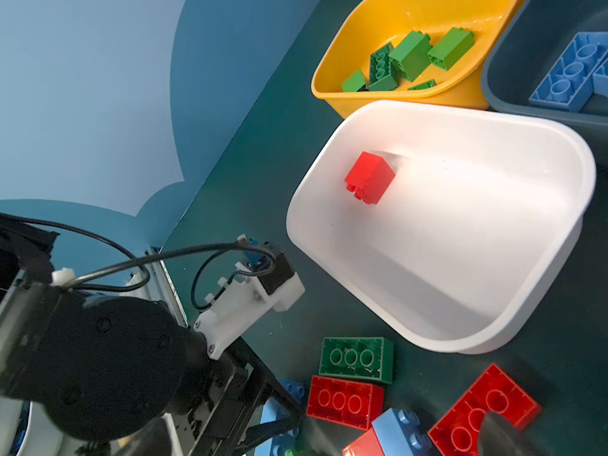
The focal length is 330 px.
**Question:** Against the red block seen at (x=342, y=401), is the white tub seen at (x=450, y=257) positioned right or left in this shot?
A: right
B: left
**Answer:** A: right

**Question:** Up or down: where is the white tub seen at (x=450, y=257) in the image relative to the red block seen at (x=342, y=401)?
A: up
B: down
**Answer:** A: up

